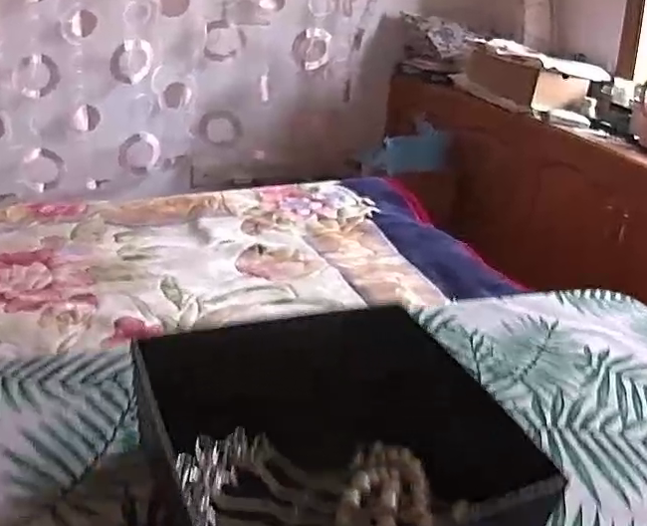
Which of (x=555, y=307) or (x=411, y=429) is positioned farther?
(x=555, y=307)

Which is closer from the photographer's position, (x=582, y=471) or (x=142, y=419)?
(x=142, y=419)

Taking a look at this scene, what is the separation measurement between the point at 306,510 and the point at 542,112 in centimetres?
171.7

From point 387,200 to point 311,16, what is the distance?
3.054 feet

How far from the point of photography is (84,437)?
26.2 cm

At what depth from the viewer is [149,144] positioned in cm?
201.4

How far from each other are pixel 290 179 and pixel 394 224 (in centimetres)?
95.2

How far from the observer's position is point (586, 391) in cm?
34.2

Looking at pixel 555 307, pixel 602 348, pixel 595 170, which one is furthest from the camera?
pixel 595 170

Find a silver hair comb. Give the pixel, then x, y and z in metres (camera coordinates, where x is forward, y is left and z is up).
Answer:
[220, 477], at (0.236, 0.042, -0.087)

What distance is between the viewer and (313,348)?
0.27m

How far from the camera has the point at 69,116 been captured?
185.1cm

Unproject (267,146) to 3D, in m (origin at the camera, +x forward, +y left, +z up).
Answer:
(2.166, 0.195, 0.419)

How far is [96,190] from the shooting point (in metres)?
1.99

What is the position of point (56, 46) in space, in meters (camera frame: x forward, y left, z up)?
(1.741, 0.821, 0.727)

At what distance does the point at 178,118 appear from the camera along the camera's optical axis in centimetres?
201.8

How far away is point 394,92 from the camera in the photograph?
2270mm

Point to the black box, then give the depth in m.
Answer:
[341, 482], 0.239 m

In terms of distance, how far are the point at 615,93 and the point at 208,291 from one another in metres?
1.46
